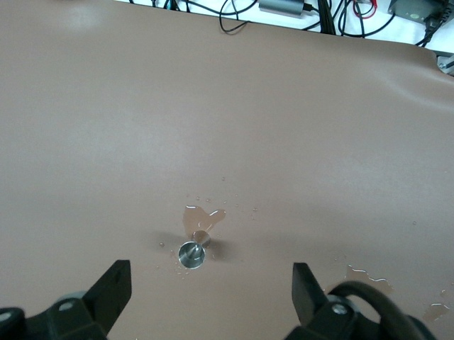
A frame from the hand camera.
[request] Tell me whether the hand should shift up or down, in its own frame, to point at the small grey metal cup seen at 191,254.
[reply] down
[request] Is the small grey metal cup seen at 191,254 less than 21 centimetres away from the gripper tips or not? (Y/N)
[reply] N
